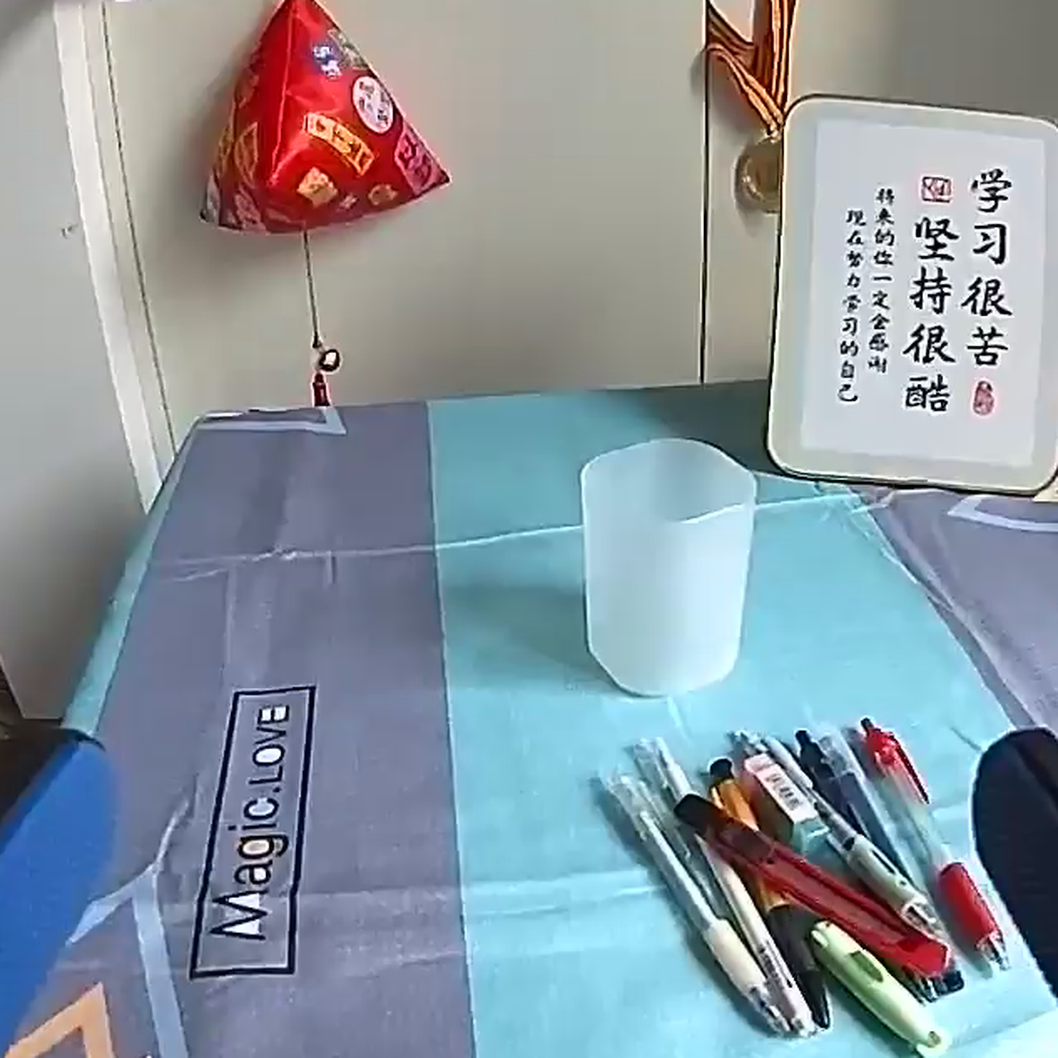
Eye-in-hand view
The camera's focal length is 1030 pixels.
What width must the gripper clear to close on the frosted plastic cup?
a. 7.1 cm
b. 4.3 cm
a

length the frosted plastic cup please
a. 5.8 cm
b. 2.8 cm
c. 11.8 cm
c

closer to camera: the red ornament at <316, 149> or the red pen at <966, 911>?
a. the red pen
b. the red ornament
a

